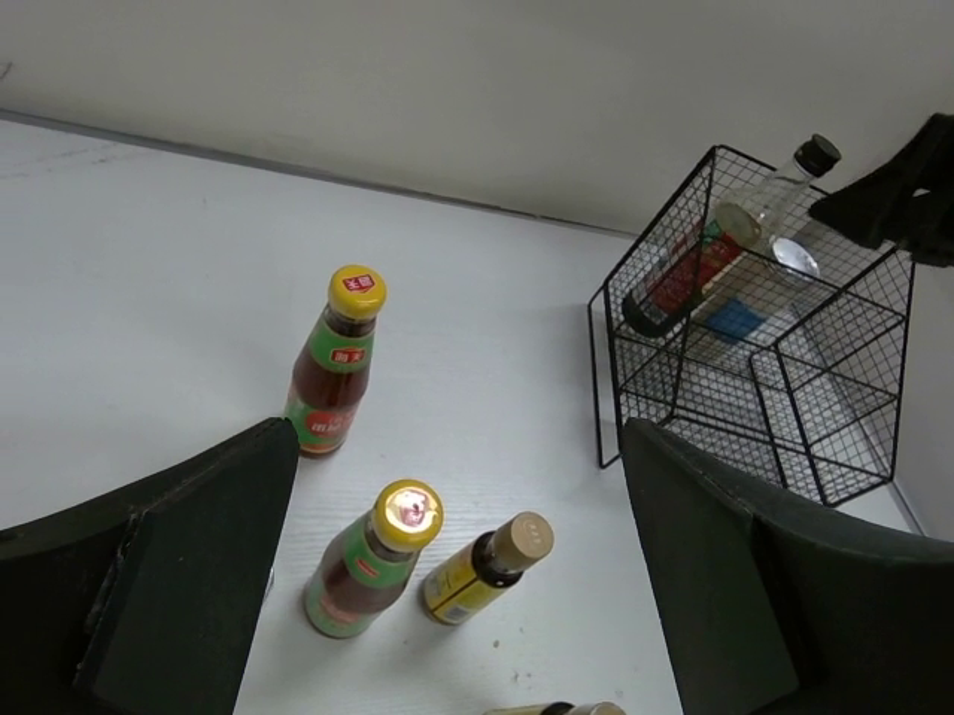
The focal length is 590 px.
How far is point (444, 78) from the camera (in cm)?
59.7
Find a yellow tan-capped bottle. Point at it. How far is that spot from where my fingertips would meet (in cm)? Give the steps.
Where the fingertips would meet: at (457, 429), depth ≈ 14.9 cm
Yellow tan-capped bottle: at (488, 566), depth ≈ 35.5 cm
Ahead = object depth − fingertip depth = 35.5 − 14.9 = 20.6 cm
Right of the fingertips ≈ 1.1 cm
Down from the fingertips ≈ 10.6 cm
Straight-line distance = √(ahead² + right² + down²) = √(20.6² + 1.1² + 10.6²) = 23.2 cm
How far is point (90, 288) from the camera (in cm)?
46.8
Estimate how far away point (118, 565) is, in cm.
7.6
